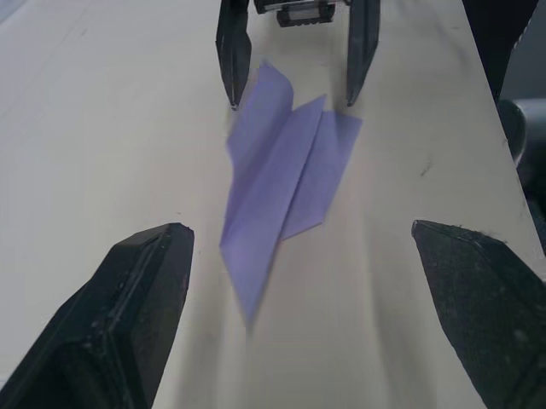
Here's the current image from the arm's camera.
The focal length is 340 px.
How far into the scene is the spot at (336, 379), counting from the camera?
Somewhere near 128 millimetres.
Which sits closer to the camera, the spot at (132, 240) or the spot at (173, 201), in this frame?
Going with the spot at (132, 240).
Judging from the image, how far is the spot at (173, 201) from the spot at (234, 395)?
Approximately 107 millimetres.
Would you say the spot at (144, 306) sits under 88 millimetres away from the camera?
yep
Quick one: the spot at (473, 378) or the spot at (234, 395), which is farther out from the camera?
The spot at (234, 395).
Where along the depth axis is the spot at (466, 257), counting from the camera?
Looks like 74 millimetres.
